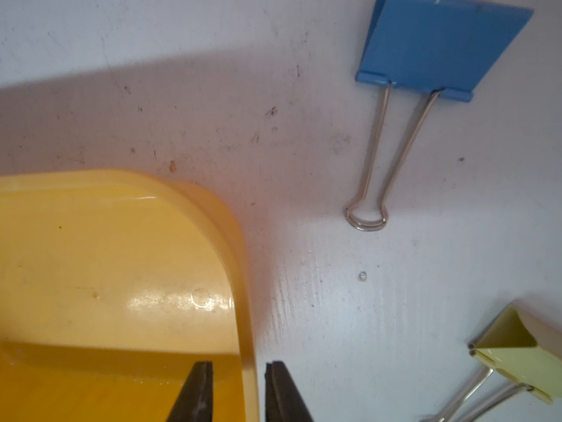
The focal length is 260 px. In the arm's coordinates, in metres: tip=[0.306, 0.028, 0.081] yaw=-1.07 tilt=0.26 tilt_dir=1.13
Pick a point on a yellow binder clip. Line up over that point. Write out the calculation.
Yellow binder clip: pixel (549, 366)
Where the gripper would land: (252, 356)
Gap right in the picture ~ 0.143 m
Gap up in the picture ~ -0.019 m
Picture right, in the arm's axes = (cos(yaw), sin(yaw)) = (cos(-1.07), sin(-1.07)) = (0.480, -0.877)
Picture up, in the arm's axes = (-sin(yaw), cos(yaw)) = (0.877, 0.480)
Move = gap right * picture right + gap up * picture up = 0.143 * (0.480, -0.877) + (-0.019) * (0.877, 0.480) = (0.052, -0.135) m
Target = tip + move = (0.306, 0.028) + (0.052, -0.135) = (0.358, -0.107) m
Length of the move = sqrt(0.052**2 + (-0.135)**2) = 0.145 m
Lined up to begin with (within 0.02 m)? 0.145 >= 0.02, so no
